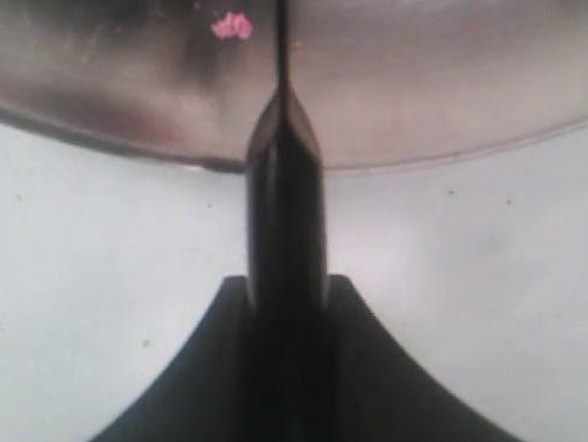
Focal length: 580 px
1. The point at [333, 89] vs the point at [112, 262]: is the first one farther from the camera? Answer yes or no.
No
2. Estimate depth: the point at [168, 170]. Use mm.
134
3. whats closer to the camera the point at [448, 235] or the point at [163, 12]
point at [163, 12]
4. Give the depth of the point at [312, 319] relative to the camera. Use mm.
106
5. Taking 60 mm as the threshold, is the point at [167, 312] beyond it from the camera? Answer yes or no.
Yes
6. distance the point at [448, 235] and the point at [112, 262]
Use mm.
90
